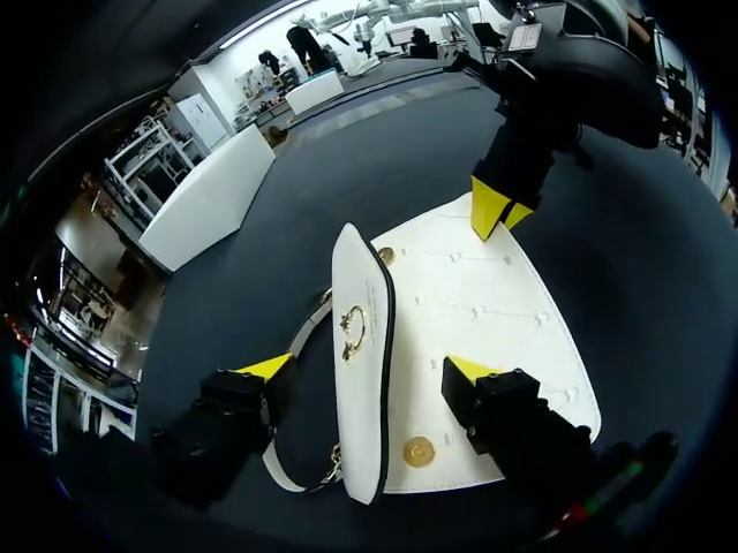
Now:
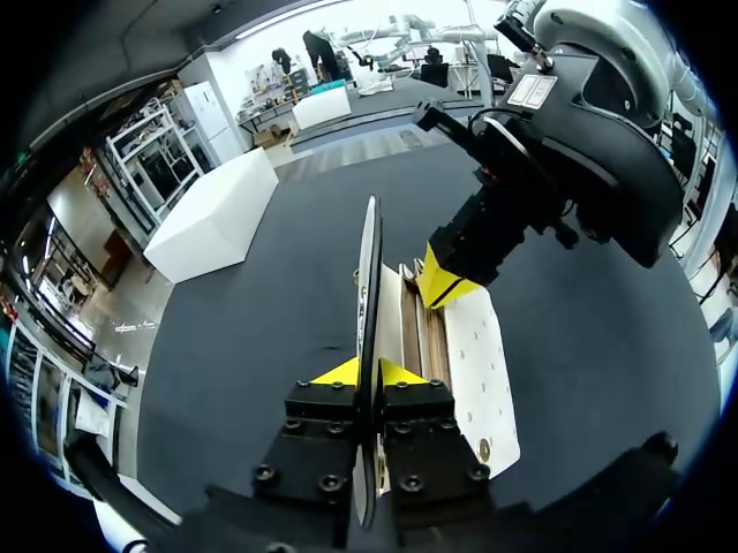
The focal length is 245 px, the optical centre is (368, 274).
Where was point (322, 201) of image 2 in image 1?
[320, 158]
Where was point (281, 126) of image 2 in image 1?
[280, 127]
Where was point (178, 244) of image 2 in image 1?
[167, 221]
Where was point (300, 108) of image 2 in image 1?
[292, 96]
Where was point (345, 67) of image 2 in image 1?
[334, 60]
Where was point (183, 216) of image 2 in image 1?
[176, 194]
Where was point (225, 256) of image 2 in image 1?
[217, 223]
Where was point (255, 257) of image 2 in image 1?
[252, 222]
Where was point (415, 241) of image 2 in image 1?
[425, 166]
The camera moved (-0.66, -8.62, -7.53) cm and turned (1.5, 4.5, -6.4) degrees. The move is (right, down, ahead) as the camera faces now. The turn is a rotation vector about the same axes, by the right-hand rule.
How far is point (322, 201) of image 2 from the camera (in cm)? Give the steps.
In image 1: (320, 158)
Lens distortion: too large to triangulate
Depth by eye: about 59.2 cm
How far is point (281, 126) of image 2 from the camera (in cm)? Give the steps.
In image 1: (280, 127)
Lens distortion: too large to triangulate
Depth by eye: about 424.8 cm
